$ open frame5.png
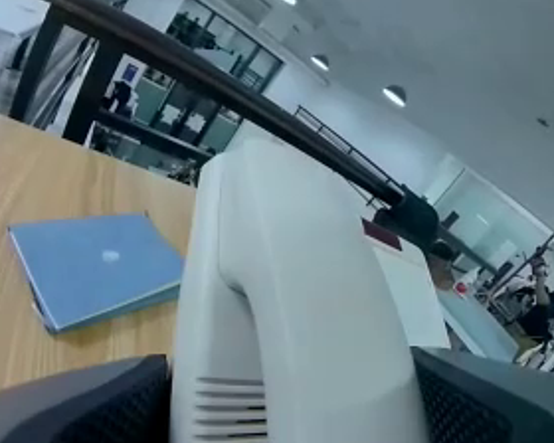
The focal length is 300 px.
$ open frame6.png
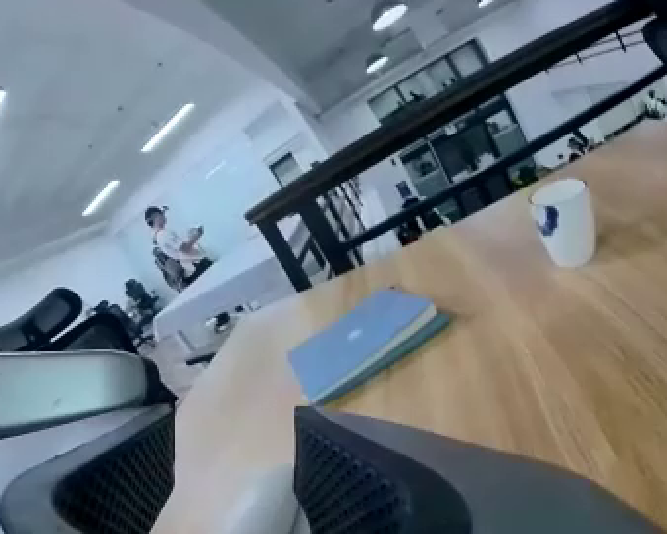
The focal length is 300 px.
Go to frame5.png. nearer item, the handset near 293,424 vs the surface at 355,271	the handset near 293,424
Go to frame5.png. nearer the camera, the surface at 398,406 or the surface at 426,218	the surface at 398,406
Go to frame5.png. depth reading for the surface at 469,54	334 centimetres
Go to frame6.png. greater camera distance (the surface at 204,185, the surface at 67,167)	the surface at 204,185
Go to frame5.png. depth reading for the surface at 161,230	51 centimetres
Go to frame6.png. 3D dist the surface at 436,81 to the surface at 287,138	330 centimetres
